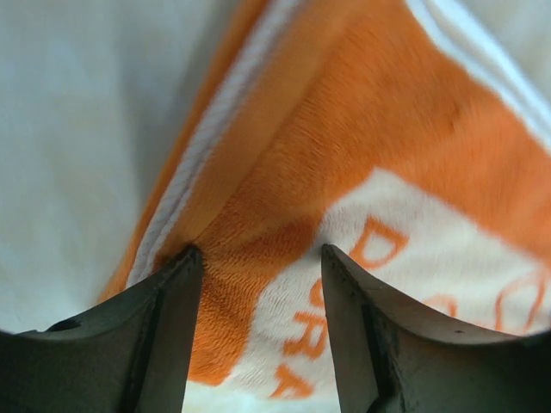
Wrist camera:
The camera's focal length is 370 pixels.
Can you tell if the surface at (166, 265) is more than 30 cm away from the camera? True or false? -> false
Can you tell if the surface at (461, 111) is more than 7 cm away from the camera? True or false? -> true
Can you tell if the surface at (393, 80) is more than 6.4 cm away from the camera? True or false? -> true
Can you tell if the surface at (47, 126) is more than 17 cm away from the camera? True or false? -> false
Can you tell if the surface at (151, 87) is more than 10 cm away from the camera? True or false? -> true
